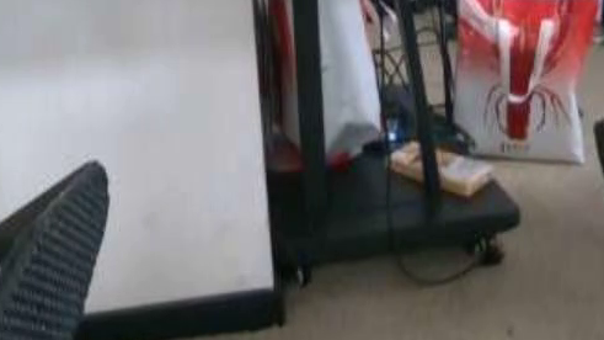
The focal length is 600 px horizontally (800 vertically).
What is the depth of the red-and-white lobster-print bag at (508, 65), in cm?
127.9
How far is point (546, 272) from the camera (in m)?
1.01
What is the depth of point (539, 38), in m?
1.31
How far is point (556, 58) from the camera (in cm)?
130.4
